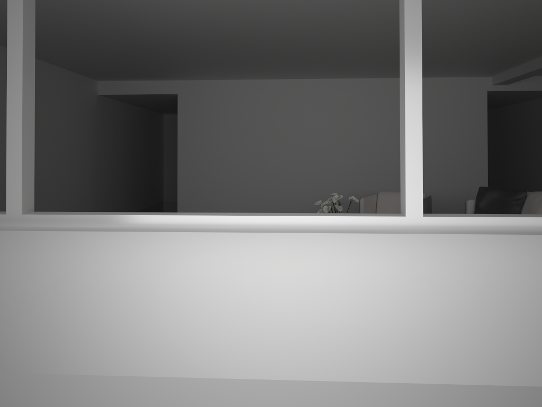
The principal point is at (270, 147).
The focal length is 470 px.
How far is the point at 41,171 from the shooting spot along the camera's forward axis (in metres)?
6.31

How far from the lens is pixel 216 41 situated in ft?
17.2

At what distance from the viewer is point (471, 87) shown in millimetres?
7752

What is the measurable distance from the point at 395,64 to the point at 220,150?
320cm

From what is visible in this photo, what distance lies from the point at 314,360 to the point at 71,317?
1.37 metres

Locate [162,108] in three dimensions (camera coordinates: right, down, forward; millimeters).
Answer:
(-2442, -882, 10512)

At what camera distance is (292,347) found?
253 cm

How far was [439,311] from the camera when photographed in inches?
98.0

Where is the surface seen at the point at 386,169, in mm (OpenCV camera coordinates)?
(1940, 374, 7816)

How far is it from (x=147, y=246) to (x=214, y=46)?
11.3ft

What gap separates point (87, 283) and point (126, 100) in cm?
689

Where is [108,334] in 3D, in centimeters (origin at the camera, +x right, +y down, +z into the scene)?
(-90, 104, 259)

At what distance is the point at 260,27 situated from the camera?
15.4 feet

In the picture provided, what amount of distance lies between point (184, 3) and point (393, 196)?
394 cm

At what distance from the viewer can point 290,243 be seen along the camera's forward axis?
2539 mm

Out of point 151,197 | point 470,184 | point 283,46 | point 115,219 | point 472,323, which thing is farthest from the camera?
point 151,197

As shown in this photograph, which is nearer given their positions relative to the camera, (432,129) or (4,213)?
(4,213)

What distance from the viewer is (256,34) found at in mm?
4979

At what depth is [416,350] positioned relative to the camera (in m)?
2.49

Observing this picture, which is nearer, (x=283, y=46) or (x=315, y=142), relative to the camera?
(x=283, y=46)

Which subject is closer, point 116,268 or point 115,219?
point 115,219

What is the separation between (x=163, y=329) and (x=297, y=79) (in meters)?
5.86

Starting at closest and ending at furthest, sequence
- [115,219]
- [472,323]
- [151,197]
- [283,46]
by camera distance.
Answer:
[115,219]
[472,323]
[283,46]
[151,197]
